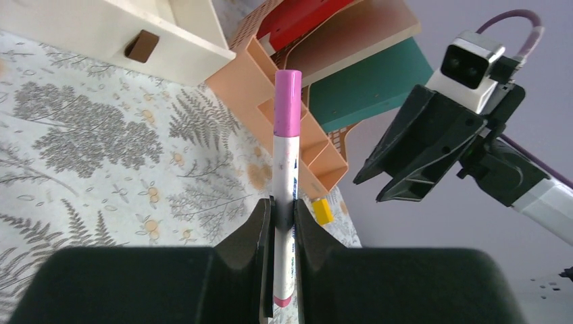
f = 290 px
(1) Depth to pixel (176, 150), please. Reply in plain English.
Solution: The camera sees pixel (176, 150) at a depth of 35.1 cm.
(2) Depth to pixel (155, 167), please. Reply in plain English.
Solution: The camera sees pixel (155, 167) at a depth of 31.5 cm.
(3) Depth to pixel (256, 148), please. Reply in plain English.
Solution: The camera sees pixel (256, 148) at a depth of 51.0 cm.
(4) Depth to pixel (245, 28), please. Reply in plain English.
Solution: The camera sees pixel (245, 28) at a depth of 57.4 cm.
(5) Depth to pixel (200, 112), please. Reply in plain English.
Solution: The camera sees pixel (200, 112) at a depth of 41.8 cm.
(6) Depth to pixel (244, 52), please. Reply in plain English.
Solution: The camera sees pixel (244, 52) at a depth of 41.8 cm.
